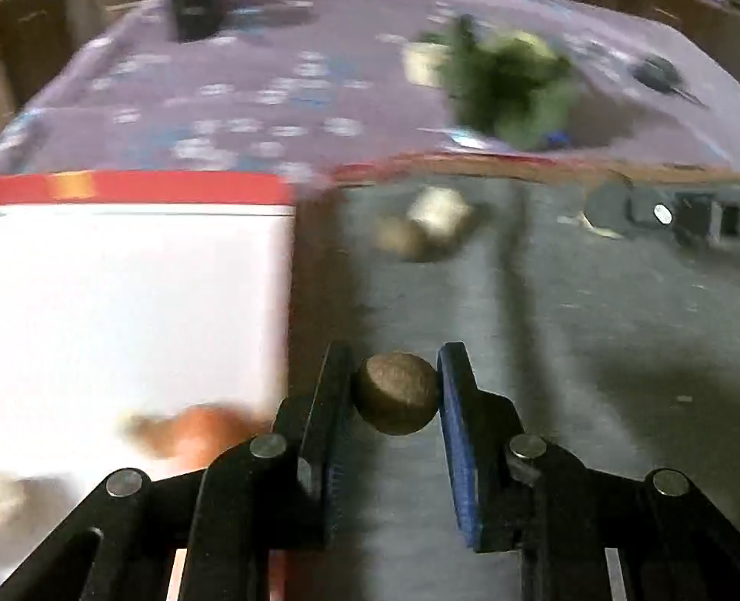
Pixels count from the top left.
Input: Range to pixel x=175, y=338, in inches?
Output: It's 8.4 in away.
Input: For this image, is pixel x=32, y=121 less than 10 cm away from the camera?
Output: Nope.
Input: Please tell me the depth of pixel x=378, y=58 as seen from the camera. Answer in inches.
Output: It's roughly 16.4 in from the lens.
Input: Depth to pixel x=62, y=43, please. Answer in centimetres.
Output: 107.8 cm from the camera.
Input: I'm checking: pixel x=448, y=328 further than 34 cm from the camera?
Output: Nope.
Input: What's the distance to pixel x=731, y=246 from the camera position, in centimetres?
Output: The depth is 11.2 cm.
